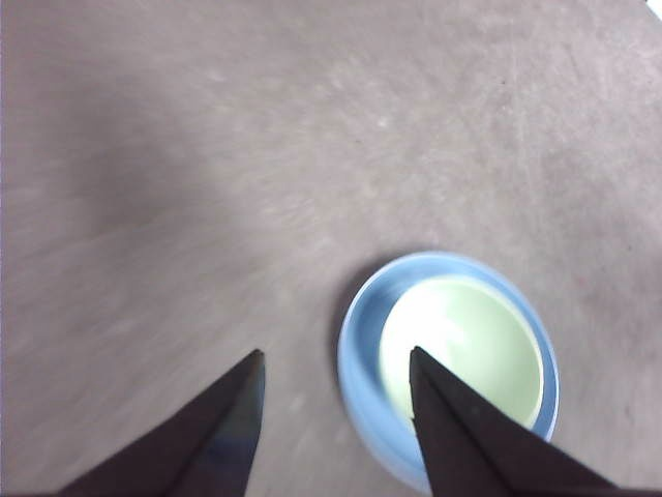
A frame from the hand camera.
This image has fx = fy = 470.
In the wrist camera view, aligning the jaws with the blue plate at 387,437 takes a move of 38mm right and 202mm down.
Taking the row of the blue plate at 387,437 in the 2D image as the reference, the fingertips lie above it.
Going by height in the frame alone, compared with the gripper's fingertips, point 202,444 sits lower.
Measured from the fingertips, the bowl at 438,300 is 312mm away.
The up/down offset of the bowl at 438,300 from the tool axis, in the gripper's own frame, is 120mm down.
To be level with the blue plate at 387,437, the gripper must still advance 196mm.
